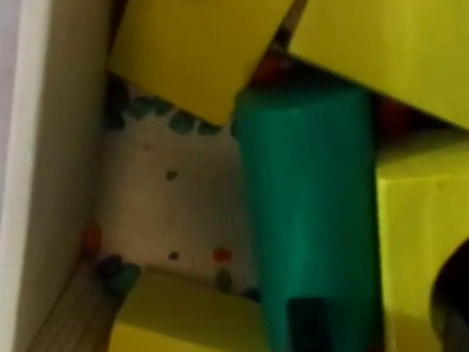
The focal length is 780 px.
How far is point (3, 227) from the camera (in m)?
0.130
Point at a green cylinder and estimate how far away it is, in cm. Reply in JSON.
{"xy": [301, 120], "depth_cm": 15.3}
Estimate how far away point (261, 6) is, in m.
0.153
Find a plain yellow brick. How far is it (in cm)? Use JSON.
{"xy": [448, 32], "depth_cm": 14.4}
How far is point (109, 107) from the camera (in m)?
0.185
